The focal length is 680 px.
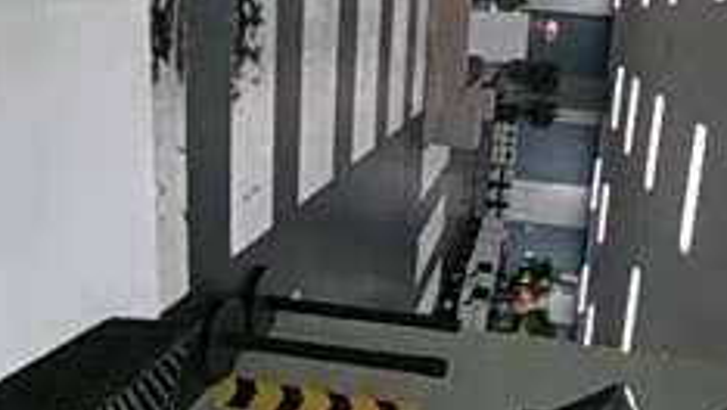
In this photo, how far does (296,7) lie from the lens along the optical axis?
3044 mm

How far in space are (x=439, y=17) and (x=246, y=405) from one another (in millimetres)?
4899

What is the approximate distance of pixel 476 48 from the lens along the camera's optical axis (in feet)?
28.354

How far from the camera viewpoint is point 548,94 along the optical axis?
1418.9cm

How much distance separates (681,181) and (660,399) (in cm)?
448.0

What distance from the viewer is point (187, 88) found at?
7.395 ft

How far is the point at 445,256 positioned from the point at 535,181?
580.2cm

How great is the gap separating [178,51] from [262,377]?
1.342 meters

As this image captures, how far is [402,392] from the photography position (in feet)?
9.066

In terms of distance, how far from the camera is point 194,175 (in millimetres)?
2384

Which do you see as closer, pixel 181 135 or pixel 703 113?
pixel 181 135

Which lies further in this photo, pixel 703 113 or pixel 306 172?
pixel 703 113

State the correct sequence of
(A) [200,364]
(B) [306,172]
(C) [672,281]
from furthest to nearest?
(C) [672,281]
(B) [306,172]
(A) [200,364]

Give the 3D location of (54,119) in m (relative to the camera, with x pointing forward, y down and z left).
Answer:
(0.570, -0.071, 0.247)

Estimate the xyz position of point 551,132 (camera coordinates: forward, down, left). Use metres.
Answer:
(14.377, -1.600, -4.135)

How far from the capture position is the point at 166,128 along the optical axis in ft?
7.112

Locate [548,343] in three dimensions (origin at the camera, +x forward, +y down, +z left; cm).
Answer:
(318.5, 65.4, -88.1)

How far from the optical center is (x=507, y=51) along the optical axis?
8.734 m

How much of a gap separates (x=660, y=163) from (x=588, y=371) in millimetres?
5561

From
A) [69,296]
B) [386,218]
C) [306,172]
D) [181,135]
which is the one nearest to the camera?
[69,296]

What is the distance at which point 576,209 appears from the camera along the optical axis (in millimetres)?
14534

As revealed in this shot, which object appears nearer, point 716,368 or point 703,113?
point 716,368

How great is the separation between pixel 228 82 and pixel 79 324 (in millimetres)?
1974
